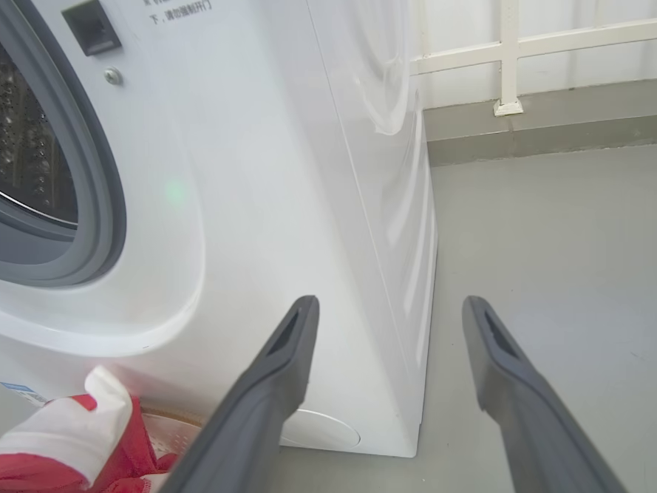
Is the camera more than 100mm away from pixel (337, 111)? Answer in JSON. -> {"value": true}
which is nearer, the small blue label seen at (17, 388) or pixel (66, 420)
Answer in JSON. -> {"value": "pixel (66, 420)"}
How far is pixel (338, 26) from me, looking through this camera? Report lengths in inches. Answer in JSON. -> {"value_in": 8.0}
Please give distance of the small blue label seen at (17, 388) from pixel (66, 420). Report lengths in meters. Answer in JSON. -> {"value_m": 0.258}
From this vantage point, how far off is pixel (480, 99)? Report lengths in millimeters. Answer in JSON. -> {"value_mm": 824}
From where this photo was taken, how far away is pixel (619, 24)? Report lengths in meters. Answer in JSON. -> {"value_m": 0.652}
